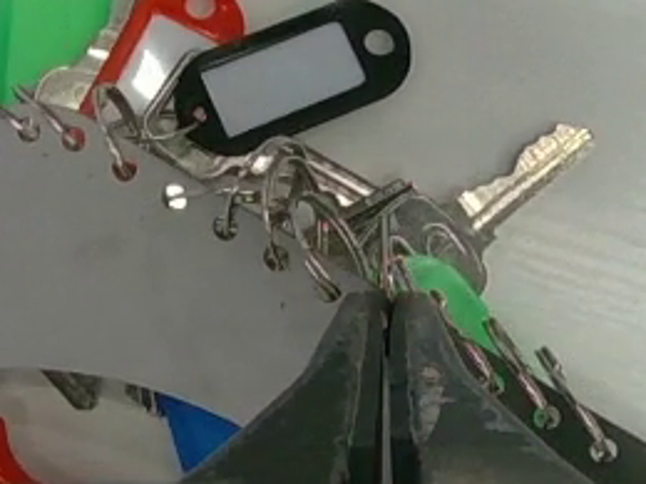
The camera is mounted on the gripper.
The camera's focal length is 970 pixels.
- Say whether the spot at pixel (324, 18) is located less than 10 cm from the camera that shot this. Yes or no?
= No
- Say whether the spot at pixel (515, 157) is located less than 30 cm from the camera that shot this. Yes or no?
= Yes
- Say whether the spot at pixel (232, 117) is located less than 11 cm from the camera that shot this. Yes or no?
= No
- Say whether the spot at pixel (525, 313) is located less than 10 cm from the camera that shot this. Yes or no?
= No
